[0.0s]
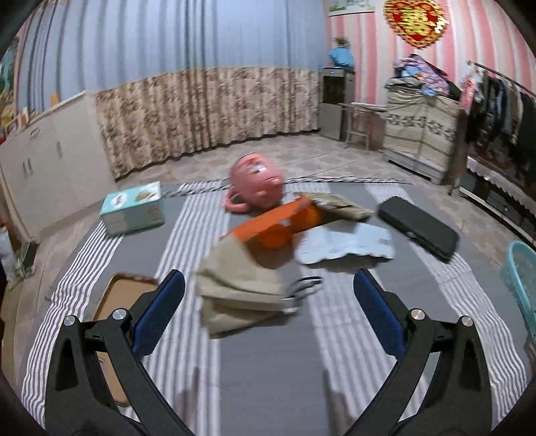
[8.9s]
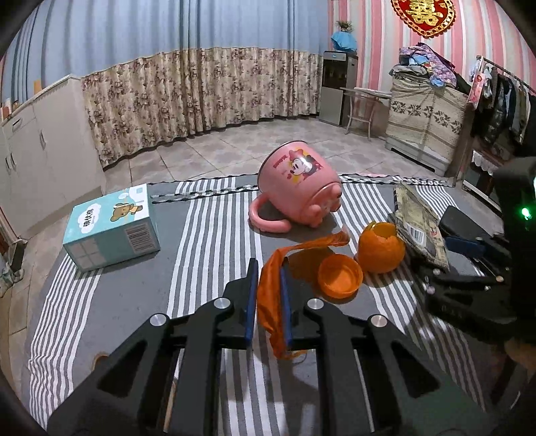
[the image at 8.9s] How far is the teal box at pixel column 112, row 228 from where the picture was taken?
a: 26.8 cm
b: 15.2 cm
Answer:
b
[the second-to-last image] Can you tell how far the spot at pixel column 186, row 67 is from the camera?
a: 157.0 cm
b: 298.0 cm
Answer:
a
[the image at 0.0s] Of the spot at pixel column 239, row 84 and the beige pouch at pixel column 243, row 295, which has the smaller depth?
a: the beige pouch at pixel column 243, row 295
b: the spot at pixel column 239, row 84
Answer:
a
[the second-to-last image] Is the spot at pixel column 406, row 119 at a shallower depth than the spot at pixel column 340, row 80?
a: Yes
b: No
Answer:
a
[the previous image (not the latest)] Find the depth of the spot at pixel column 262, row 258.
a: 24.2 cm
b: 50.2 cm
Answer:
a
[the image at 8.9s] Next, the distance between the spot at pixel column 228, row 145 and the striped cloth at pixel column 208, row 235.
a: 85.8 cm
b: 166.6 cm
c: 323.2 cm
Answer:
b
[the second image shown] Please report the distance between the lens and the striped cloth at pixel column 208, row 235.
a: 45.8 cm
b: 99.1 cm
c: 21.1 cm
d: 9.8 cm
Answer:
c
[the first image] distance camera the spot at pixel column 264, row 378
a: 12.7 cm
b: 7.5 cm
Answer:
a
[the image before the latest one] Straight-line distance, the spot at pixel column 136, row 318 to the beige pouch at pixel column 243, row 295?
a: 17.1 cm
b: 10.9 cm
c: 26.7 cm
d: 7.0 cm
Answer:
b
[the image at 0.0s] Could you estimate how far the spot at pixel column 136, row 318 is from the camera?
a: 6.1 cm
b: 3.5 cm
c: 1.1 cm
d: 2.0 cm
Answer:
a
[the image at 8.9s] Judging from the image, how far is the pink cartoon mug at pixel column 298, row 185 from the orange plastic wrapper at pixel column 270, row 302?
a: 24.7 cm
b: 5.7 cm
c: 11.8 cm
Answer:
c
